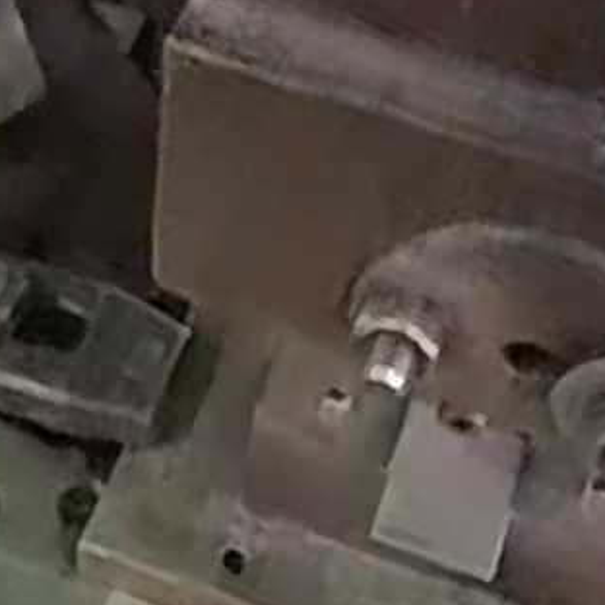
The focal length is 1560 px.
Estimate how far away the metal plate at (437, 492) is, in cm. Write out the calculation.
Edge pixels: (483, 426), (434, 566)
Real size ≈ 4.3 cm
Size in the image = sqrt((483 - 434)^2 + (566 - 426)^2) = 148 px
Depth = focal length * real size / size in the image = 1560 * 4.3 / 148 = 45.3 cm
